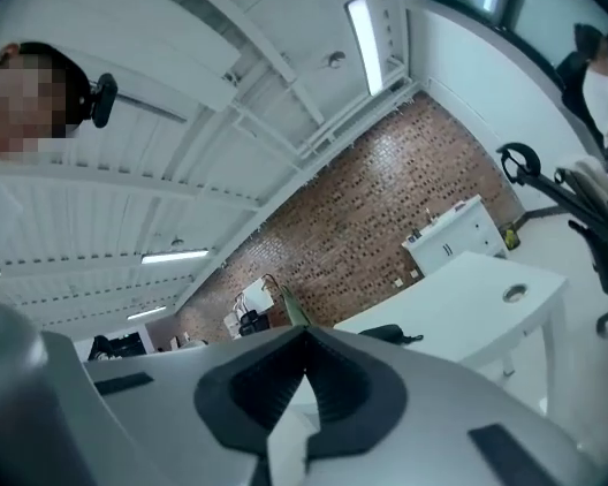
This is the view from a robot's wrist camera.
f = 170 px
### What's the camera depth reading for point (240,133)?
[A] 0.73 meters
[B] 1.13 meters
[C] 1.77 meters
C

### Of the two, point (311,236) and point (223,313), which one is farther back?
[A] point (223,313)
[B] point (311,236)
A

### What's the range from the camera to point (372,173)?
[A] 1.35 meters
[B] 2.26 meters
B

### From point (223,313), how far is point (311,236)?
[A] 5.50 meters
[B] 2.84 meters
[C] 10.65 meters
B

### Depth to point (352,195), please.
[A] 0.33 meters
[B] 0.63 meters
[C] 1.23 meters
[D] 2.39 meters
D

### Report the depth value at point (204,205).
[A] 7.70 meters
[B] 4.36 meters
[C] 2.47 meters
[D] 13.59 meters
C

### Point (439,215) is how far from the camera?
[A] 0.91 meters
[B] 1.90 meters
B

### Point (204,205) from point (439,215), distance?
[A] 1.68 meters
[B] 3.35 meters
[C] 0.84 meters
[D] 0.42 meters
B

